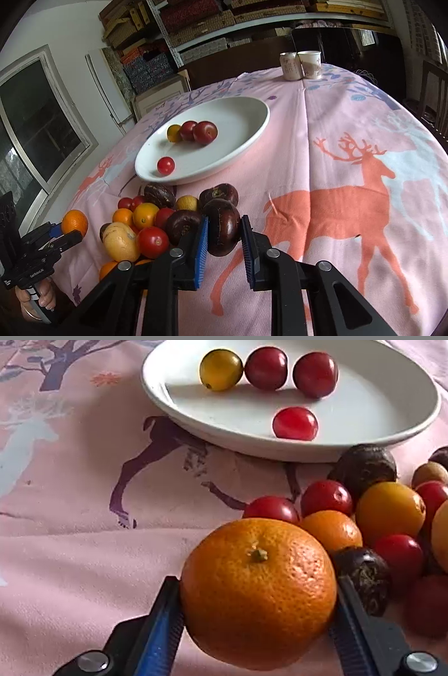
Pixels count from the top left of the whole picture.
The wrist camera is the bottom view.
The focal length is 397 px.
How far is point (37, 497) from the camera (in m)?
0.24
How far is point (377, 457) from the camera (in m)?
0.22
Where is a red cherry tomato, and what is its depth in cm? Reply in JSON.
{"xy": [296, 423], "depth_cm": 26.7}
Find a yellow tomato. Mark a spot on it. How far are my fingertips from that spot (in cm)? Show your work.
Where the fingertips would meet: at (255, 593), depth ~ 13.1 cm
Yellow tomato: at (221, 369), depth ~ 32.4 cm
Ahead = object depth - fingertip depth = 32.4 - 13.1 = 19.3 cm
Right of the fingertips ~ -2.9 cm
Down from the fingertips ~ -13.7 cm
Distance = sqrt(ahead**2 + right**2 + down**2) = sqrt(19.3**2 + (-2.9)**2 + (-13.7)**2) = 23.8 cm
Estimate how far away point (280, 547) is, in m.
0.11
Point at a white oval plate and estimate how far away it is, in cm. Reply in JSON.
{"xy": [378, 374], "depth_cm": 37.7}
